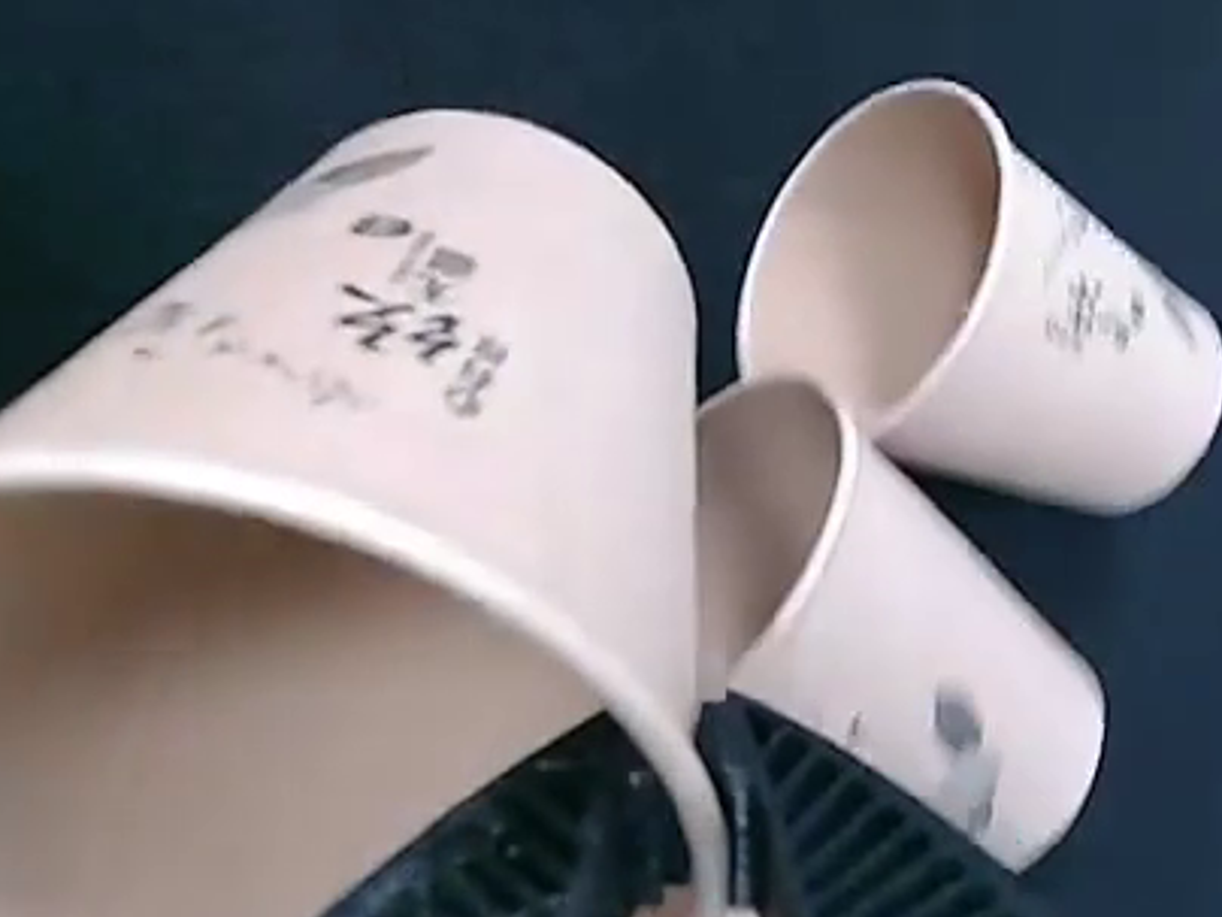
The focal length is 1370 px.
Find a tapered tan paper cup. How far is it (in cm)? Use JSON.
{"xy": [1014, 355], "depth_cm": 25.6}
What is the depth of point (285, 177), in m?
0.24
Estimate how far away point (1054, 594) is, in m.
0.32
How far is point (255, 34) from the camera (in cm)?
23.7
